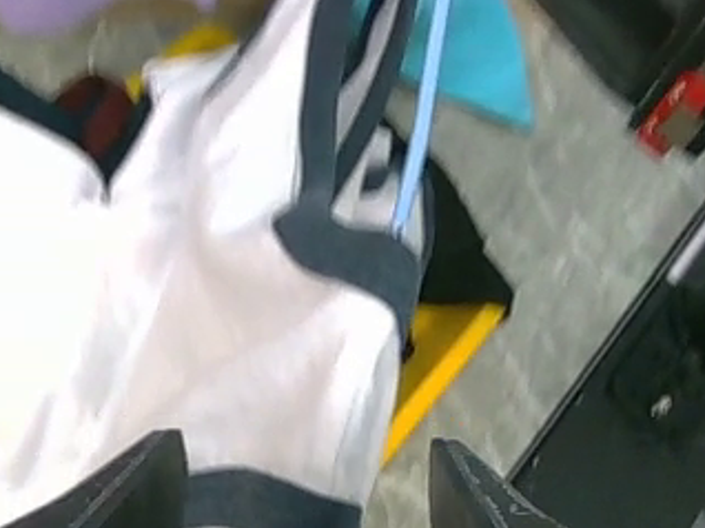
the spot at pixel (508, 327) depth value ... 587 mm
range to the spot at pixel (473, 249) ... 519 mm
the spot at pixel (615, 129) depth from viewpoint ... 697 mm
